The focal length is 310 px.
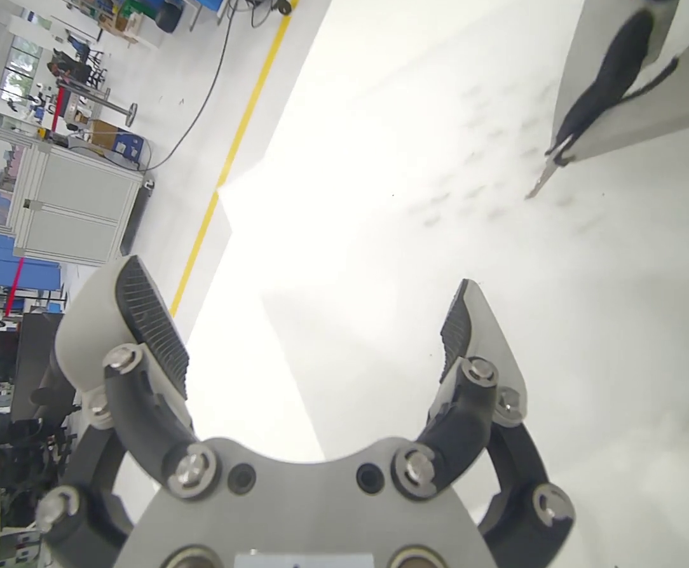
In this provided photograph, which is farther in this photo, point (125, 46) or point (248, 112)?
point (125, 46)

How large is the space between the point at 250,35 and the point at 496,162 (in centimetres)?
247.4

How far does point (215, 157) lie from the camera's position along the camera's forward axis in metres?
1.983

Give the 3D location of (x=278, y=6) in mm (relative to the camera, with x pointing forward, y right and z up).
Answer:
(1585, -373, 1600)

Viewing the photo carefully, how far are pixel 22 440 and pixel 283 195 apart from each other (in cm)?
511.8

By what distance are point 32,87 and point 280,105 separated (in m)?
6.540

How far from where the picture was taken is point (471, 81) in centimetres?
23.0

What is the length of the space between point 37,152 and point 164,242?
1.193 metres

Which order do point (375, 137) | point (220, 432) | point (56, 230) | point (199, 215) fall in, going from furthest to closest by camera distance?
point (56, 230)
point (199, 215)
point (220, 432)
point (375, 137)

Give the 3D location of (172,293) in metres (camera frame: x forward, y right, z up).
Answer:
(2.109, -1.258, -0.076)

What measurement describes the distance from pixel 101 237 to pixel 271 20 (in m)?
2.383

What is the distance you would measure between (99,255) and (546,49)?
11.529 feet

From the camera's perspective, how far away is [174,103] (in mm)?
2646

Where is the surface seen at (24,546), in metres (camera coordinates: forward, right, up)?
(3.240, -4.146, -3.483)

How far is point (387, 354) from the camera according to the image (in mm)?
249

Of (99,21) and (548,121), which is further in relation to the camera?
(99,21)

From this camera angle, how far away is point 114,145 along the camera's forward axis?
9.652ft

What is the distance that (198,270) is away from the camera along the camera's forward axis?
1906 millimetres

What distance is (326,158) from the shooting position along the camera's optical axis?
1.027ft

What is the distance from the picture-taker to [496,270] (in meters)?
0.209

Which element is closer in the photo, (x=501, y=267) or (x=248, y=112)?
(x=501, y=267)

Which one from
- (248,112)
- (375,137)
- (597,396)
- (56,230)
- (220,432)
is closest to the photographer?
(597,396)

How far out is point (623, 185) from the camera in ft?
0.566
